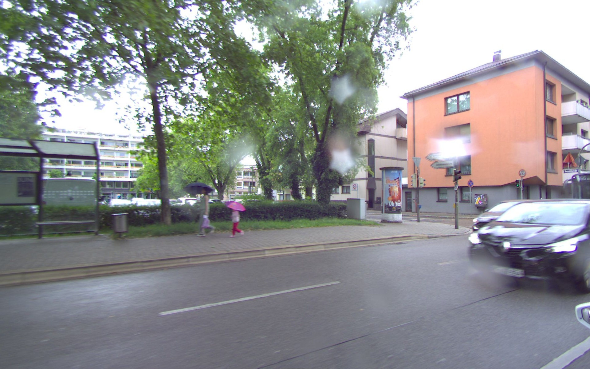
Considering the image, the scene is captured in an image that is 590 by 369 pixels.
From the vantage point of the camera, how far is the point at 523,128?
23.5 meters

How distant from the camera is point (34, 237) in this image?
9096 mm

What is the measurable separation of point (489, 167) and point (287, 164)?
17358 mm

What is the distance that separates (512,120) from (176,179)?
165ft

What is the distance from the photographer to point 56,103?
26.0 ft

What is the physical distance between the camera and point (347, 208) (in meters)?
17.9

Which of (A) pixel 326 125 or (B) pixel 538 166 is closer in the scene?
(A) pixel 326 125

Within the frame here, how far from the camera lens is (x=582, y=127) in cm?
3027

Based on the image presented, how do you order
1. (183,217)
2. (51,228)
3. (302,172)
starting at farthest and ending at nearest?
(302,172)
(183,217)
(51,228)

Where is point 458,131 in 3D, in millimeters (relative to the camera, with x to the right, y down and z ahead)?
(14864, -4918, 28001)

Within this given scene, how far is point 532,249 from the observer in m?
5.17

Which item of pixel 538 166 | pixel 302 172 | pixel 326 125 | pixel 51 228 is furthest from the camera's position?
pixel 538 166

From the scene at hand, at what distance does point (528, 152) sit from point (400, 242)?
19956mm

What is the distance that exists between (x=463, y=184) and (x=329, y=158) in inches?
678

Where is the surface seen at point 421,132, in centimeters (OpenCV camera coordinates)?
(1261, -525, 3073)

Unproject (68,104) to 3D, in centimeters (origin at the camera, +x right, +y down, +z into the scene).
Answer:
(-533, -185, 705)

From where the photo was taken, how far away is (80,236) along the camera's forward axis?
9.27 metres

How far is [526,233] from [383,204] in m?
12.9

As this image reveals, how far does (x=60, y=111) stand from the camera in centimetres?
891

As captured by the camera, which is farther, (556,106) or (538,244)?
(556,106)

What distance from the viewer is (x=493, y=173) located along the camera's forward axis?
25155 millimetres

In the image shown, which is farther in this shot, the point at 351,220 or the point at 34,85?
the point at 351,220

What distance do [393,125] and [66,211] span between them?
3777 cm
